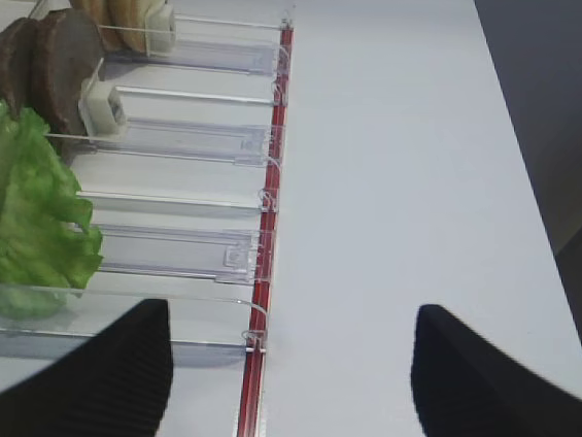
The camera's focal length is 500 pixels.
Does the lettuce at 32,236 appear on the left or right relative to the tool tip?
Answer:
The lettuce at 32,236? left.
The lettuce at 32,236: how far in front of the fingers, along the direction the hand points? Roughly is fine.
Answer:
15 centimeters or so.
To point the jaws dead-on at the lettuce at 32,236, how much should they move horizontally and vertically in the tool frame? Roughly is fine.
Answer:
The gripper should go 14 centimeters left and 4 centimeters down.
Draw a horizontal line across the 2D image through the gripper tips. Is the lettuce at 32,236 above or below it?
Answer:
In the 2D image, the lettuce at 32,236 is above the gripper tips.
